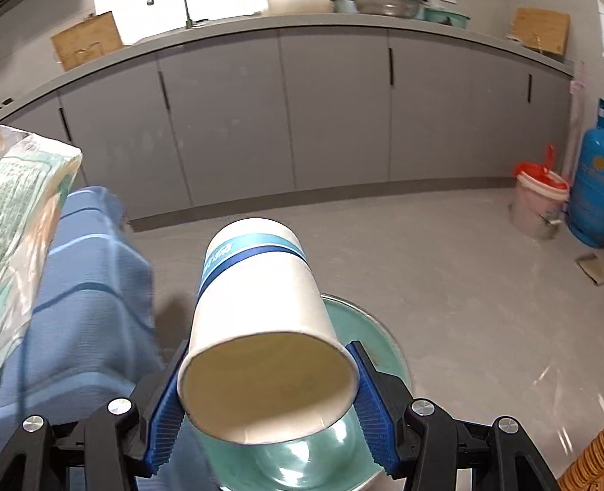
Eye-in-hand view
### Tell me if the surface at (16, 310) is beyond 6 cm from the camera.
yes

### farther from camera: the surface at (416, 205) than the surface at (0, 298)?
yes

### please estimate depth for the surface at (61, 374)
15 cm

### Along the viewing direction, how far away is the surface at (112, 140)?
99 cm

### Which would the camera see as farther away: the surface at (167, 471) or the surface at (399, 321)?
the surface at (399, 321)

